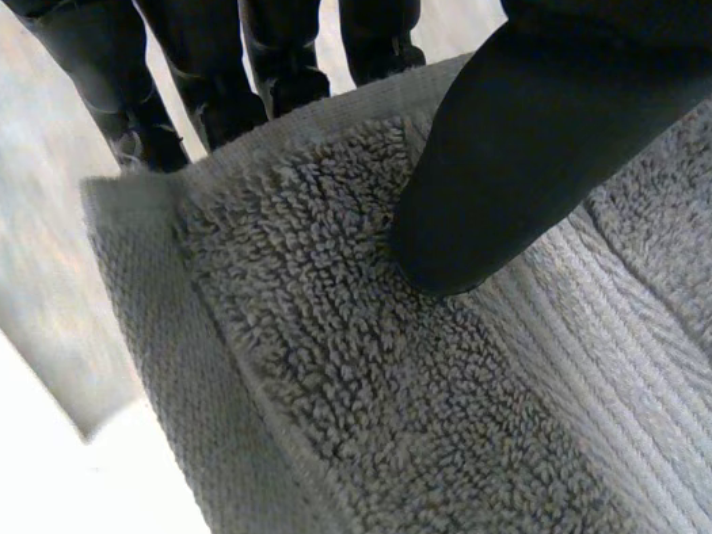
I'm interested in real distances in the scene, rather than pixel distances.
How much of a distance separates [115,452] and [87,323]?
0.504 ft

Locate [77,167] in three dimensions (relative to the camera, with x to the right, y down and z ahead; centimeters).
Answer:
(-30.4, -10.9, 58.3)

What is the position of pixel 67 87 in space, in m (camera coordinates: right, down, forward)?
(-0.304, -0.190, 0.562)

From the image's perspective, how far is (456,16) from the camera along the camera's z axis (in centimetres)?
64.3

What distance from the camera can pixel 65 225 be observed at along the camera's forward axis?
1.947 feet

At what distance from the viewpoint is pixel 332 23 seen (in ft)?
2.006

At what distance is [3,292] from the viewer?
23.36 inches

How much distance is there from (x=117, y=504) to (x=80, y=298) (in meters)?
0.240

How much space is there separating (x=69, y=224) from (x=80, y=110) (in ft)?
0.410

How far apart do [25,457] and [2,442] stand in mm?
30

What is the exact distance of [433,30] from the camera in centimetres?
64.0

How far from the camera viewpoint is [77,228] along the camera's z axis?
23.57 inches

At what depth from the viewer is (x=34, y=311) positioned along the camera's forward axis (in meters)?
0.606

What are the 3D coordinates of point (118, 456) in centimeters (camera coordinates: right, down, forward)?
(-25.4, 20.3, 56.5)

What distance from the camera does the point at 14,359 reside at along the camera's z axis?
0.586 meters

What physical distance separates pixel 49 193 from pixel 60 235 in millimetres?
47

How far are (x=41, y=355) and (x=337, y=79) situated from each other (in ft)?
1.558

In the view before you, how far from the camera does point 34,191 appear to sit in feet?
1.896
